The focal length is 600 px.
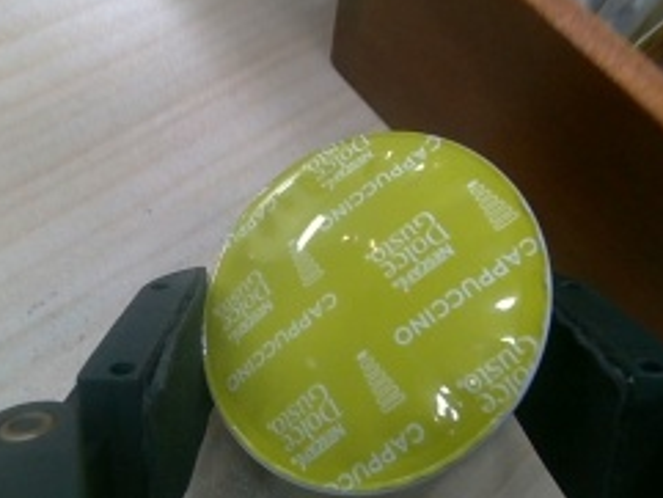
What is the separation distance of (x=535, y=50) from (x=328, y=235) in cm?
4.6

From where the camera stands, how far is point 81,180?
12.7 cm

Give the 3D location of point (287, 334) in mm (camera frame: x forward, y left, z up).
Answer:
(76, 6, -11)

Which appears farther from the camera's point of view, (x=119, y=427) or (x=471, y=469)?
(x=471, y=469)

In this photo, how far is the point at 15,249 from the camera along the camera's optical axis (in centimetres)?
11.8

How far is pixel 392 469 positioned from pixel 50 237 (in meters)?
0.087

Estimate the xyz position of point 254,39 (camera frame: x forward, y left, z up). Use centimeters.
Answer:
(14.8, 1.9, 5.1)

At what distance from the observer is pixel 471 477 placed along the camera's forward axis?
111 mm

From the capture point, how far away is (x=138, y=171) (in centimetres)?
12.9

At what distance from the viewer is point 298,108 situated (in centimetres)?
14.1

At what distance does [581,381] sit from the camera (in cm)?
7.5

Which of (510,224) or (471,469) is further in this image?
(471,469)

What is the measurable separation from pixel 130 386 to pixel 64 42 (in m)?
0.108

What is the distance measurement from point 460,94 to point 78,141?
82 mm

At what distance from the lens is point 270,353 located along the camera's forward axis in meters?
0.077

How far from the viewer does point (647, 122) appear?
0.086 m

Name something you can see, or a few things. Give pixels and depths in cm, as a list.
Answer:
- yellow-green coffee capsule (378, 312): 7.4 cm

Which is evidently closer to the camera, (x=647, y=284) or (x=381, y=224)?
(x=381, y=224)
